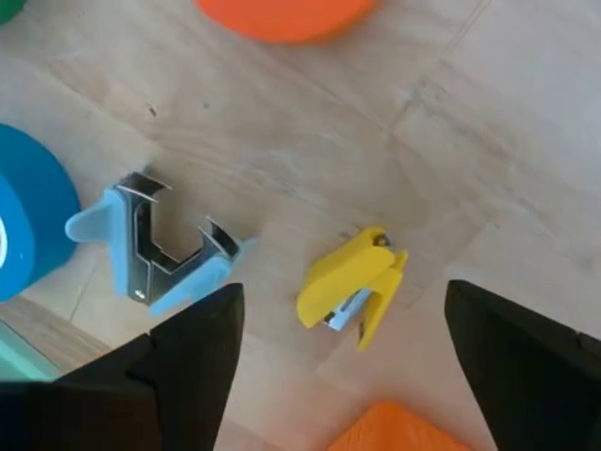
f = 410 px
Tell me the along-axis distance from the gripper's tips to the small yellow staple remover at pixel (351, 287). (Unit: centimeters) Roughly 2.3 cm.
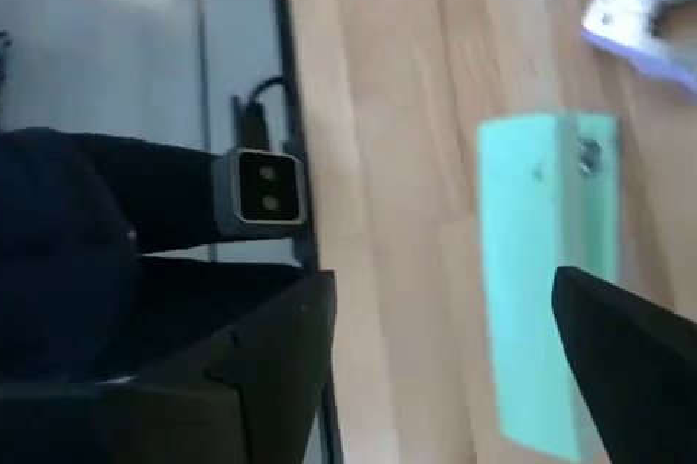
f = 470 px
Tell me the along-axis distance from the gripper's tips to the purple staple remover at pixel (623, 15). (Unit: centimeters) Roughly 8.0 cm.
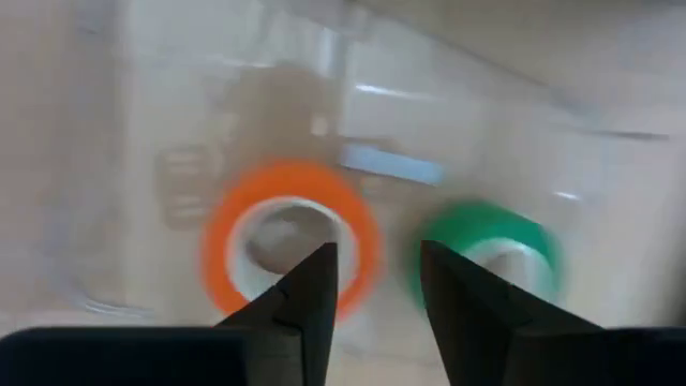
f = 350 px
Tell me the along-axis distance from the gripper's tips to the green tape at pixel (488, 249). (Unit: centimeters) Roughly 3.3 cm.
